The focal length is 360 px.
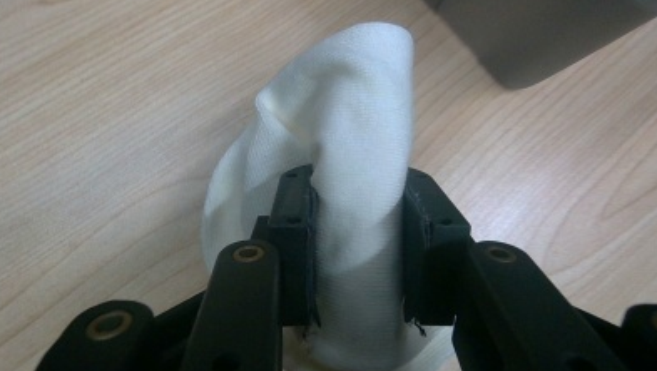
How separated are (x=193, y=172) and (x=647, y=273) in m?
0.204

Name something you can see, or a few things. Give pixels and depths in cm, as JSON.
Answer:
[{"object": "white cloth", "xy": [345, 152], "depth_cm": 8.9}]

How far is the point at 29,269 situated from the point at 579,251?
0.755 feet

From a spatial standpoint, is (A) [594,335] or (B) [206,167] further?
(B) [206,167]

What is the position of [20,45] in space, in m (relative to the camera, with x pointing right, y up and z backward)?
(-0.133, 0.060, -0.152)

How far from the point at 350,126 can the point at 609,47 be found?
0.170 metres

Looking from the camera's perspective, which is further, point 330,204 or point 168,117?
point 168,117

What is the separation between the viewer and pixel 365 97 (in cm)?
8.8

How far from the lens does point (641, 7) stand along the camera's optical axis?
0.104 m

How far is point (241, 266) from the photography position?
68mm

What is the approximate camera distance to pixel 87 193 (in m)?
0.145

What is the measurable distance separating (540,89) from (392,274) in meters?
0.138

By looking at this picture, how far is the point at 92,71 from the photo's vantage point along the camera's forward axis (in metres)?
0.154

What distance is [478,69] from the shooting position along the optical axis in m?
0.172

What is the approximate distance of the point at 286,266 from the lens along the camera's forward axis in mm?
77

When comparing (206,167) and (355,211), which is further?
(206,167)

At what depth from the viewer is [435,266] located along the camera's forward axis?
0.254 feet

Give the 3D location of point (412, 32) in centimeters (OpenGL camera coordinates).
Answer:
(3.9, 7.2, -17.2)
